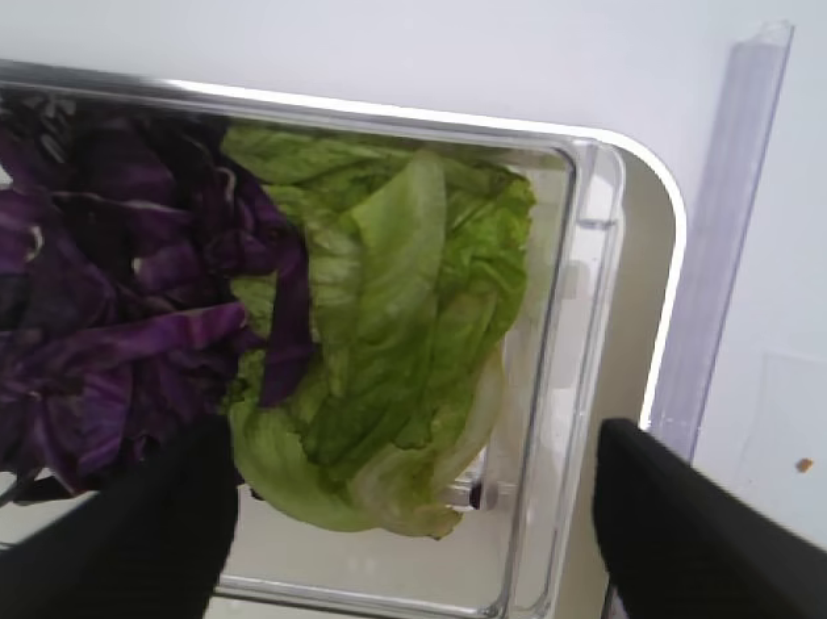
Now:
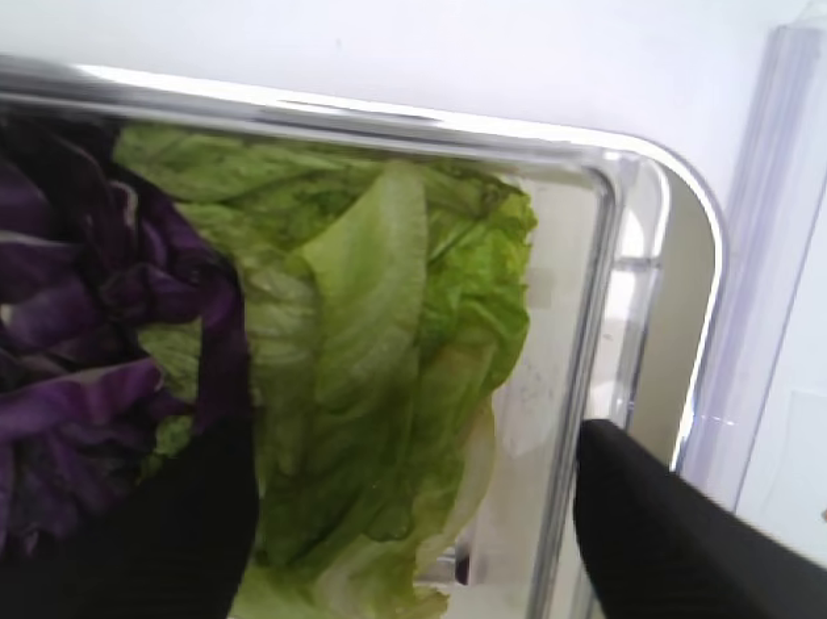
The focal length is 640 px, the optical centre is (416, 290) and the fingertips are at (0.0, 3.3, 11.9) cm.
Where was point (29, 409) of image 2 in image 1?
[148, 336]
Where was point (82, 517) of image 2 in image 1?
[178, 427]
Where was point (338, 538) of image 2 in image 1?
[371, 442]
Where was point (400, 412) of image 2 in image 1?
[422, 345]
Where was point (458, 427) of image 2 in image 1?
[470, 365]
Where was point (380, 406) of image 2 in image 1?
[406, 339]
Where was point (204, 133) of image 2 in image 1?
[285, 131]
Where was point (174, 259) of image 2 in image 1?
[258, 228]
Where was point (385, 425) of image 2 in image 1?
[412, 356]
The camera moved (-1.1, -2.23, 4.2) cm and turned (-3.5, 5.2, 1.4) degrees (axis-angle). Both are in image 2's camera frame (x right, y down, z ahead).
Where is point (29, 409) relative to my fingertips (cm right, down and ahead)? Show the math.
Same point in image 1: (148, 336)
Lens distortion: small
With the camera's turn undone = (148, 336) rotated by (3.5, -5.2, -1.4) degrees = (79, 305)
Parallax in y = 305 - 409 = -104 px
Pixels from centre = 305 - 290 = 15 px
Depth = (focal length * move down - pixels from centre * move ahead) / parallax = (640 * (-2.23) - 15 * 4.2) / (-104) = (-1427.2 - 63) / (-104) = -1490.2 / (-104) = 14.3 cm
Right of the camera ~ -8.5 cm
Down from the camera ~ 2.6 cm
Offset = (right, down, depth) - fingertips = (-8.5, 2.6, 14.3) - (0.0, 3.3, 11.9) = (-8.5, -0.7, 2.4) cm
If I closed now, would that point be between the fingertips? no
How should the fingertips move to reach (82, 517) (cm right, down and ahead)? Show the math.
Same point in image 1: (178, 427)
Lens distortion: small
With the camera's turn undone = (178, 427) rotated by (3.5, -5.2, -1.4) degrees = (116, 398)
Parallax in y = 398 - 517 = -119 px
Pixels from centre = 398 - 290 = 108 px
Depth = (focal length * move down - pixels from centre * move ahead) / parallax = (640 * (-2.23) - 108 * 4.2) / (-119) = (-1427.2 - 453.6) / (-119) = -1880.8 / (-119) = 15.8 cm
Right of the camera = (x - centre x) * depth / focal length = (82 - 416) * 15.8 / 640 = -8.2 cm
Down from the camera = (y - centre y) * depth / focal length = (517 - 290) * 15.8 / 640 = 5.6 cm
Offset = (right, down, depth) - fingertips = (-8.2, 5.6, 15.8) - (0.0, 3.3, 11.9) = (-8.2, 2.3, 3.9) cm
If I closed now, would that point be between the fingertips? no
